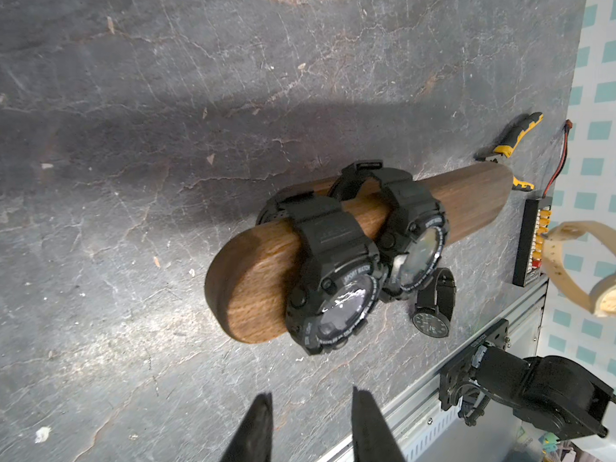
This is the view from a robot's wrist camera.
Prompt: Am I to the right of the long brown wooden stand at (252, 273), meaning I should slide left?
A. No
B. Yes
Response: B

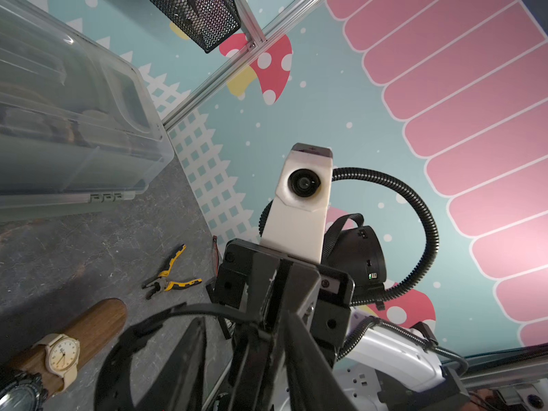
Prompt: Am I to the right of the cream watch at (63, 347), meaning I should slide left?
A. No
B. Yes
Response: B

